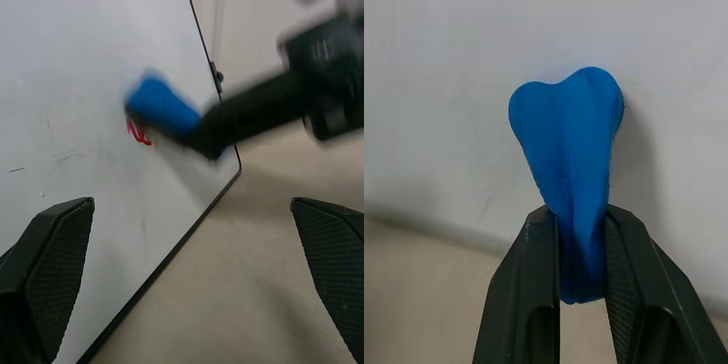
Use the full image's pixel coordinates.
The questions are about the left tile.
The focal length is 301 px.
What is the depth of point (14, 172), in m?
0.11
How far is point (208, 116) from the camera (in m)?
0.17
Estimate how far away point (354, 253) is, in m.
0.07
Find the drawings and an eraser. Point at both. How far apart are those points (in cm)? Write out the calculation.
Drawings: at (138, 132), depth: about 17.9 cm
Eraser: at (160, 104), depth: about 16.9 cm
Offset in the image plane: about 2.0 cm
Depth offset = 17.9 - 16.9 = 1.0 cm
Total distance = sqrt(offset in the image plane^2 + depth offset^2) = sqrt(2.0^2 + 1.0^2) = 2.2 cm
